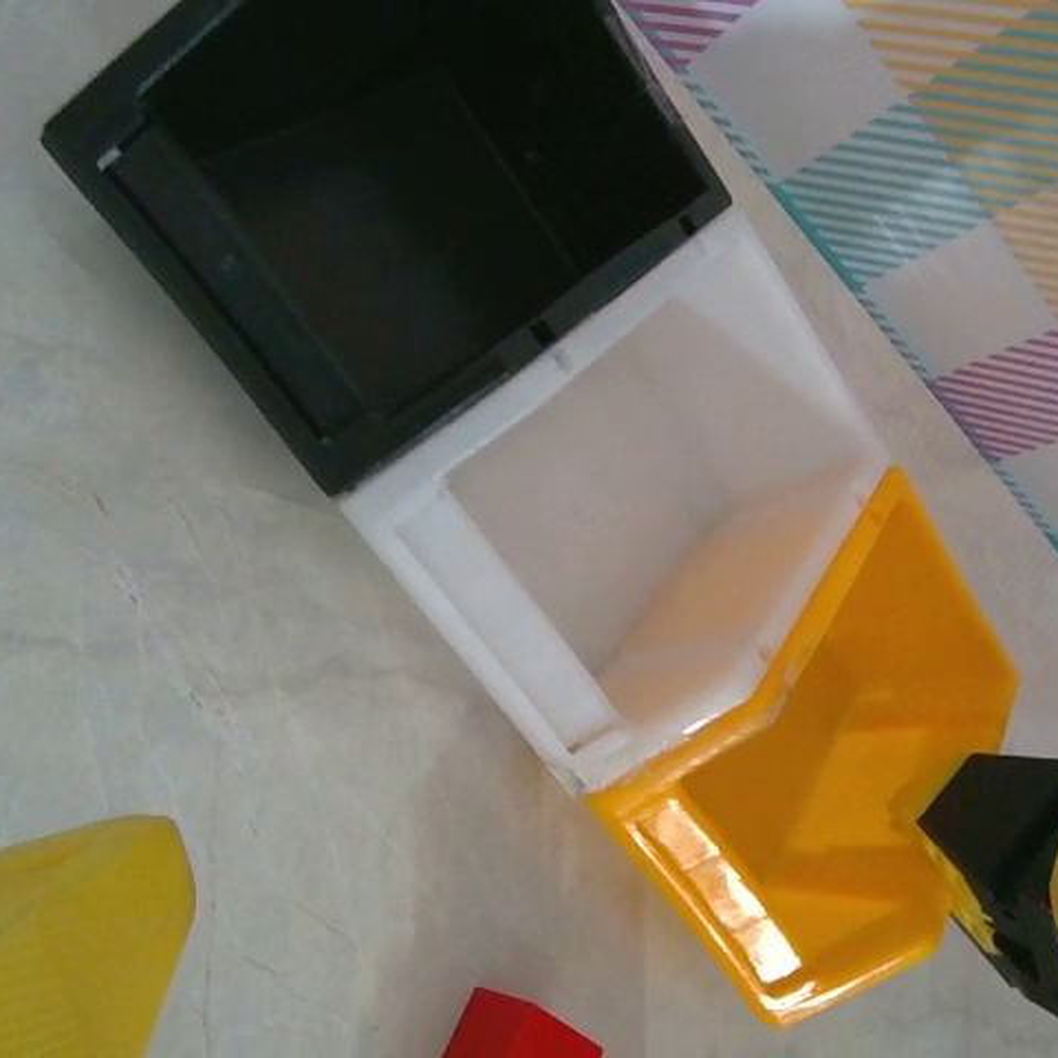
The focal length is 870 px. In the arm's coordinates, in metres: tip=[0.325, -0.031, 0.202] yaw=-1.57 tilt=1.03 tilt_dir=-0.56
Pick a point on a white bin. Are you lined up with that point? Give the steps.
White bin: at (622, 527)
Spot straight below the gripper: (140, 857)
Gap right in the image ~ 0.159 m
Gap up in the image ~ 0.129 m
Image right, in the arm's axes = (cos(yaw), sin(yaw)) = (cos(-1.57), sin(-1.57)) = (0.001, -1.000)
Image up, in the arm's axes = (-sin(yaw), cos(yaw)) = (1.000, 0.001)
Move = gap right * image right + gap up * image up = 0.159 * (0.001, -1.000) + 0.129 * (1.000, 0.001) = (0.129, -0.159) m
New position = tip + move = (0.325, -0.031) + (0.129, -0.159) = (0.454, -0.190) m
Length of the move = sqrt(0.129**2 + (-0.159)**2) = 0.205 m
Lined up (within 0.02 m)? 0.205 >= 0.02, so no
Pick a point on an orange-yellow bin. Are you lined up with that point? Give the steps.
Orange-yellow bin: at (770, 825)
Spot straight below the gripper: (140, 857)
Gap right in the image ~ 0.237 m
Gap up in the image ~ 0.013 m
Image right, in the arm's axes = (cos(yaw), sin(yaw)) = (cos(-1.57), sin(-1.57)) = (0.001, -1.000)
Image up, in the arm's axes = (-sin(yaw), cos(yaw)) = (1.000, 0.001)
Move = gap right * image right + gap up * image up = 0.237 * (0.001, -1.000) + 0.013 * (1.000, 0.001) = (0.013, -0.237) m
New position = tip + move = (0.325, -0.031) + (0.013, -0.237) = (0.338, -0.268) m
Length of the move = sqrt(0.013**2 + (-0.237)**2) = 0.237 m
Lined up (within 0.02 m)? 0.237 >= 0.02, so no
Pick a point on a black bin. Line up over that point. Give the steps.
Black bin: at (384, 197)
Spot straight below the gripper: (140, 857)
Gap right in the image ~ 0.040 m
Gap up in the image ~ 0.229 m
Image right, in the arm's axes = (cos(yaw), sin(yaw)) = (cos(-1.57), sin(-1.57)) = (0.001, -1.000)
Image up, in the arm's axes = (-sin(yaw), cos(yaw)) = (1.000, 0.001)
Move = gap right * image right + gap up * image up = 0.040 * (0.001, -1.000) + 0.229 * (1.000, 0.001) = (0.229, -0.040) m
New position = tip + move = (0.325, -0.031) + (0.229, -0.040) = (0.554, -0.071) m
Length of the move = sqrt(0.229**2 + (-0.040)**2) = 0.232 m
Already lined up (within 0.02 m)? 0.232 >= 0.02, so no
